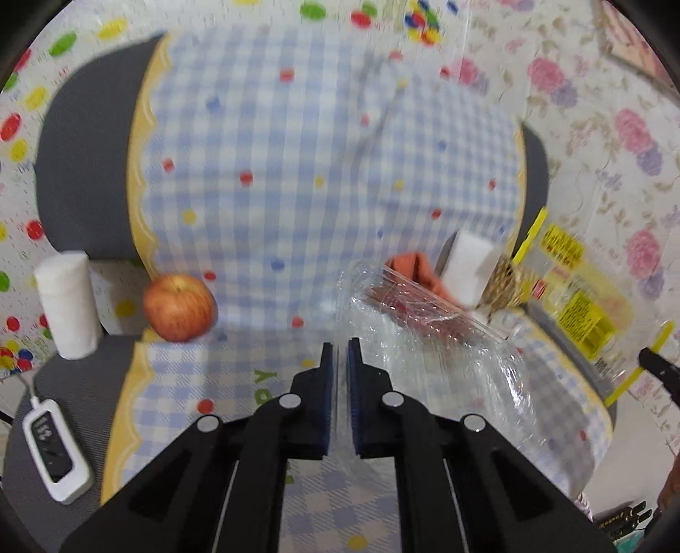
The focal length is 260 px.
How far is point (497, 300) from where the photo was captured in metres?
0.370

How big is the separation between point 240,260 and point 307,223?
3.27 inches

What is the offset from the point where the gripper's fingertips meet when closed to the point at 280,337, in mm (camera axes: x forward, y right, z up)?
(150, -64, -21)

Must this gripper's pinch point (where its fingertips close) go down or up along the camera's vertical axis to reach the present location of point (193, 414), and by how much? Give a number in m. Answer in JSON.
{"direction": "down", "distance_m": 0.074}

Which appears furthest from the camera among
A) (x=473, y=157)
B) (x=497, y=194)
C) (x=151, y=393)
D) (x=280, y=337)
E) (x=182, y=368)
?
(x=497, y=194)

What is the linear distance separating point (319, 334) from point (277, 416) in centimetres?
23.4

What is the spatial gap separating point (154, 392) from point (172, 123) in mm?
258

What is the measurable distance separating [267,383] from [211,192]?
0.188 m

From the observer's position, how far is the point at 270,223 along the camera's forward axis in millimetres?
251

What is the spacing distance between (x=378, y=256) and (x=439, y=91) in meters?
0.260

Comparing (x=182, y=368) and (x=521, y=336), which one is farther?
(x=521, y=336)

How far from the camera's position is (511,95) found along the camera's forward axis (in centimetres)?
42.1

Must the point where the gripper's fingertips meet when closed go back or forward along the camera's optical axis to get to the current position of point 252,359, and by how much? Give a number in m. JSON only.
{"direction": "forward", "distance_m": 0.114}

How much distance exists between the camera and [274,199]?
0.239 metres

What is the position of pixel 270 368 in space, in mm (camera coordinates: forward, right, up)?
(236, -65, -77)

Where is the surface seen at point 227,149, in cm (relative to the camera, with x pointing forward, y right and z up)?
(20.6, -10.5, 13.0)

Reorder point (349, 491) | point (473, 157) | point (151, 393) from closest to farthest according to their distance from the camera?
1. point (349, 491)
2. point (151, 393)
3. point (473, 157)

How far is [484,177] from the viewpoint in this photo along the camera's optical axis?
0.333 m

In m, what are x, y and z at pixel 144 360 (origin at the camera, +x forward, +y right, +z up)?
(0.211, -0.204, -0.077)

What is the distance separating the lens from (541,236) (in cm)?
23.7

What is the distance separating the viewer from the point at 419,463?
0.052 m

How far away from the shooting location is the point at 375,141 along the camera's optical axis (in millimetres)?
259

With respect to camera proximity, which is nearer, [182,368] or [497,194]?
[182,368]

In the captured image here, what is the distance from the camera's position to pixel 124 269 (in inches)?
13.58

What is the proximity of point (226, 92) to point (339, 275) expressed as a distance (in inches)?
9.78

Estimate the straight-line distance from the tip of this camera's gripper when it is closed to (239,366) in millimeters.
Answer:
148

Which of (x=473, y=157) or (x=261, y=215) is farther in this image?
(x=473, y=157)
